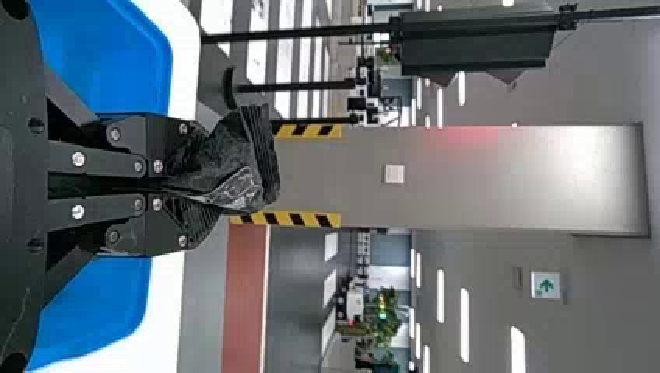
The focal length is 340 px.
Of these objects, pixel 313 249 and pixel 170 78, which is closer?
pixel 170 78

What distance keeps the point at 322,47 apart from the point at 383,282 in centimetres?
987.9

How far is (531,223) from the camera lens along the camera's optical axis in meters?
2.11

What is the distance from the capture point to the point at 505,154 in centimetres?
218.9

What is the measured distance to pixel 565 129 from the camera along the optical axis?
7.065 ft

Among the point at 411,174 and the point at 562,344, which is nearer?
the point at 411,174

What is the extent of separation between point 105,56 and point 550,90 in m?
3.78

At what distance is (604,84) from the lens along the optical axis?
2.43 m

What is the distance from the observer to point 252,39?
1.73 m

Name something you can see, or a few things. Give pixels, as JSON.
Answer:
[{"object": "crinkled black packet", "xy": [245, 159]}]

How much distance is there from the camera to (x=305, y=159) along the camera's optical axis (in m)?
2.38

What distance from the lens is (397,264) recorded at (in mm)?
13472

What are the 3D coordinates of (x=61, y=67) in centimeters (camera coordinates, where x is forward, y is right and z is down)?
(34.6, -27.9, -12.3)

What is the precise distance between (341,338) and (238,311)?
664.2cm

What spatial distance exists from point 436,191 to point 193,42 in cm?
191.8

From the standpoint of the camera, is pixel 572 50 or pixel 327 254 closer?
pixel 572 50

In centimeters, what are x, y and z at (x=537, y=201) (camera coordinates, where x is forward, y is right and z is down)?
(212.0, 131.4, 10.2)

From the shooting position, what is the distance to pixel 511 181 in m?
2.16
